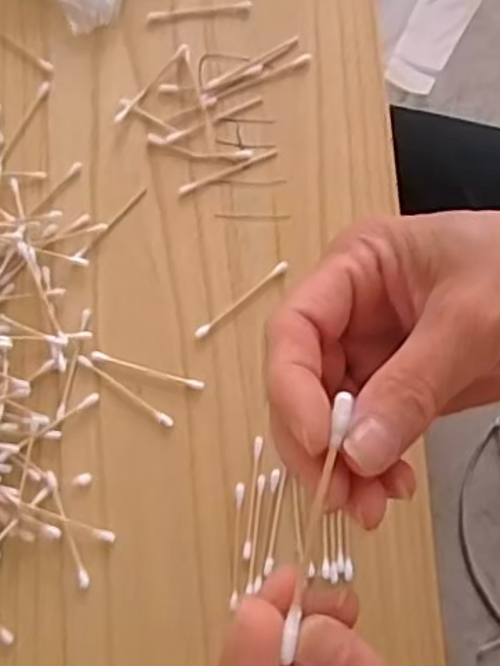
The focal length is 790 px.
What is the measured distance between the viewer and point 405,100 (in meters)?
1.025

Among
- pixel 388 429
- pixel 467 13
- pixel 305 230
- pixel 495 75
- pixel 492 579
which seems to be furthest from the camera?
pixel 495 75

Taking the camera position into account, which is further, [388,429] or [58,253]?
[58,253]

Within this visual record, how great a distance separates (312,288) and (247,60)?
0.334m

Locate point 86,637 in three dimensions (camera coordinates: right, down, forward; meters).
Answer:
(-0.094, 0.175, 0.450)

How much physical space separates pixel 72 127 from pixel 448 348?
374mm

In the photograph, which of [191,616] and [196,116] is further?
[196,116]

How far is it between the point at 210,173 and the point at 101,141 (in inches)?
3.06

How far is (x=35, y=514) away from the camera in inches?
18.09

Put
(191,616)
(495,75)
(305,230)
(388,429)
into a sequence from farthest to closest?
1. (495,75)
2. (305,230)
3. (191,616)
4. (388,429)

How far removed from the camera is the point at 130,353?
48.3 cm

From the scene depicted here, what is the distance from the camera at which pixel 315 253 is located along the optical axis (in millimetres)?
502

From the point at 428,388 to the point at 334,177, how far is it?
313mm

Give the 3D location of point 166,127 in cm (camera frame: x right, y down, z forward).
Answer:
(-5.5, -13.5, 52.4)

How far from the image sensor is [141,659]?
1.474 ft

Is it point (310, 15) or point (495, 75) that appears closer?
point (310, 15)

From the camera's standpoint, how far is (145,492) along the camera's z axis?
1.543ft

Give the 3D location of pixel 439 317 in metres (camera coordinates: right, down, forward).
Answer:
(0.055, -0.004, 0.232)

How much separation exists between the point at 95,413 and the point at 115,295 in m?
0.074

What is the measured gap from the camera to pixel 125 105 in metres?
0.525

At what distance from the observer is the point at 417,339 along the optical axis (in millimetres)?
231

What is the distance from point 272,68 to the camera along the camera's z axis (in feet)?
1.725

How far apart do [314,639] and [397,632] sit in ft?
0.902
